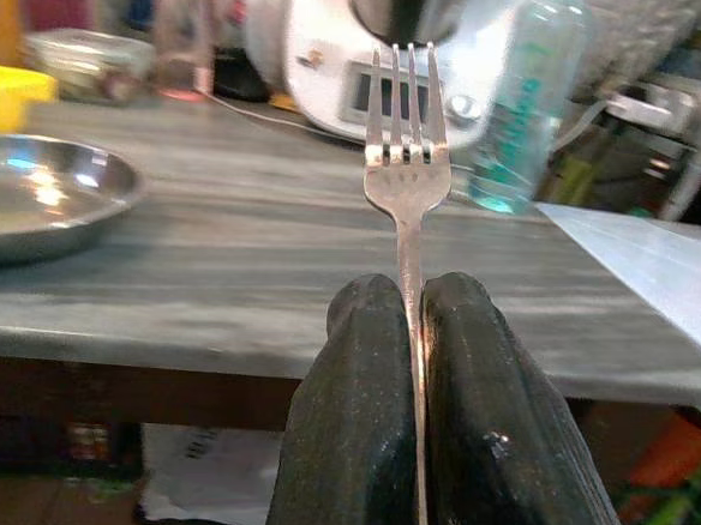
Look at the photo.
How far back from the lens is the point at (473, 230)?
approximately 441 mm
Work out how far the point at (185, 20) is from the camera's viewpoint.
approximately 653 mm
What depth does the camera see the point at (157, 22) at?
approximately 648 mm
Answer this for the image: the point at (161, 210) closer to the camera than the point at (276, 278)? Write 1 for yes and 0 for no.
0
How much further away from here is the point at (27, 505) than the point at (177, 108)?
approximately 250 mm
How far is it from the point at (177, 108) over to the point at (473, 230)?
approximately 417 mm
